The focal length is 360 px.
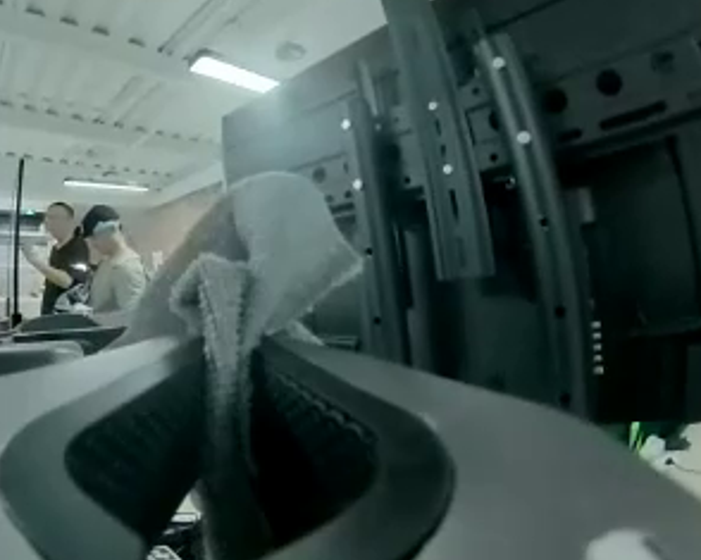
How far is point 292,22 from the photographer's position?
6.697ft

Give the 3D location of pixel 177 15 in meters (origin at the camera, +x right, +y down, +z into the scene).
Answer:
(-1.037, -1.650, 1.671)

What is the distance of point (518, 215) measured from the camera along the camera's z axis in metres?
0.488

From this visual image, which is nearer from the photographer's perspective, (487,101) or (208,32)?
(487,101)

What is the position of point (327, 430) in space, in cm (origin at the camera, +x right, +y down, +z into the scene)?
(-0.4, 3.6, 9.0)

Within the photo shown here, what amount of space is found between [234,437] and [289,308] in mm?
42

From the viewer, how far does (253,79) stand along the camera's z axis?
6.585ft

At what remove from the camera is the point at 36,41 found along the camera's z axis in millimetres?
1282

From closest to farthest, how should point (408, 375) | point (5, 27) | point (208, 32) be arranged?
point (408, 375) → point (5, 27) → point (208, 32)

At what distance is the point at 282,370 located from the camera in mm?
96

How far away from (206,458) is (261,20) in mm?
2595

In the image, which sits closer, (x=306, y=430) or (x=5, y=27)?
(x=306, y=430)

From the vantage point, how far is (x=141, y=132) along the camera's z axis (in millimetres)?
3311

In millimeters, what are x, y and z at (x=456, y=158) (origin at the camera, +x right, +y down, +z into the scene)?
(144, -150, 465)

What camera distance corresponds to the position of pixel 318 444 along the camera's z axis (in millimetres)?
94

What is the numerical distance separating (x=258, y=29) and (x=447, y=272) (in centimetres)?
240.5

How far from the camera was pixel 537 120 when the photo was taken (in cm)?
37.2

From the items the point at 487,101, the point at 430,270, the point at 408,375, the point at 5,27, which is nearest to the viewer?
the point at 408,375

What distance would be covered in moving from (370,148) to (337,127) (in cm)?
20.5

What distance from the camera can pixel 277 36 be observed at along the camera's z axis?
85.37 inches

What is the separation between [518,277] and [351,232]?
0.921 ft

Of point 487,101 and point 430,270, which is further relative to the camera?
point 430,270

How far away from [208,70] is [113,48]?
794 mm
